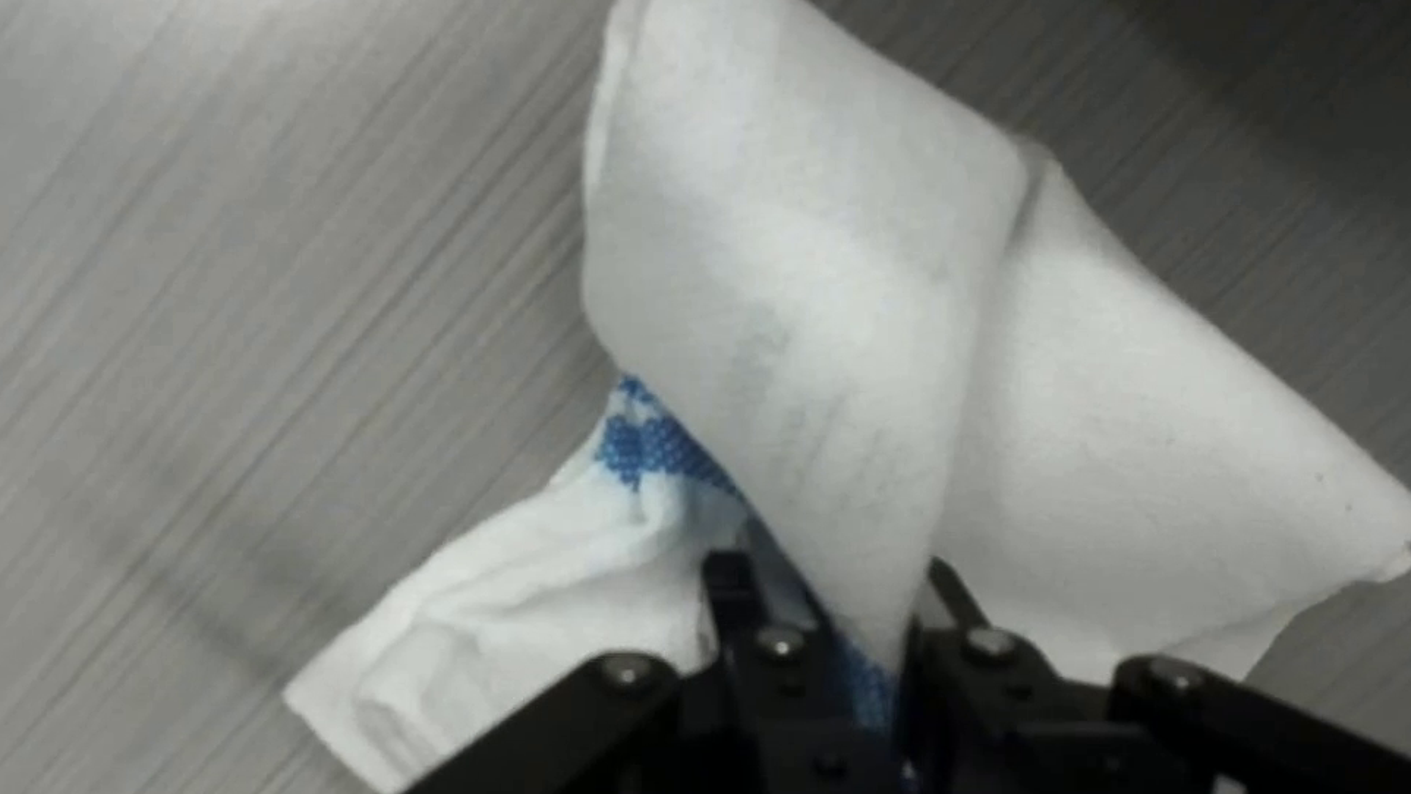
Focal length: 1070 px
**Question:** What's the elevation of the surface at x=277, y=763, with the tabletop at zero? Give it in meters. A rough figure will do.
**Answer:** It's 0.00 m up.

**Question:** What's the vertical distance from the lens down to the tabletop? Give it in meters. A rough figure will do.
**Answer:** The camera is at 0.18 m.

